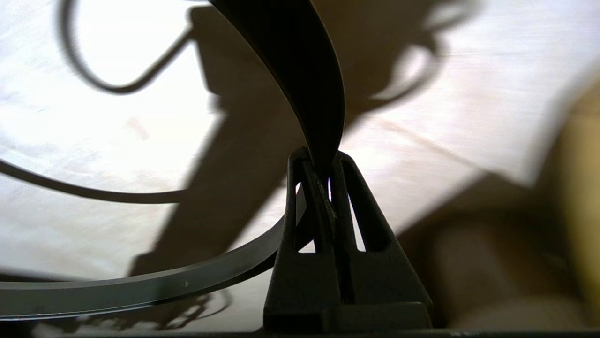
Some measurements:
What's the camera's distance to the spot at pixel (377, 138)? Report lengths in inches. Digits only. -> 10.0
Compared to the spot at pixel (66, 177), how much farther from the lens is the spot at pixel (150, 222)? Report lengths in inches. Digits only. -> 2.3
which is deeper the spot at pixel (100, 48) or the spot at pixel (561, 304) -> spot at pixel (561, 304)
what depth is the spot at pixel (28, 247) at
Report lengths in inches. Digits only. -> 12.1
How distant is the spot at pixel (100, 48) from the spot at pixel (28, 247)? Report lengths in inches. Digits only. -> 10.3
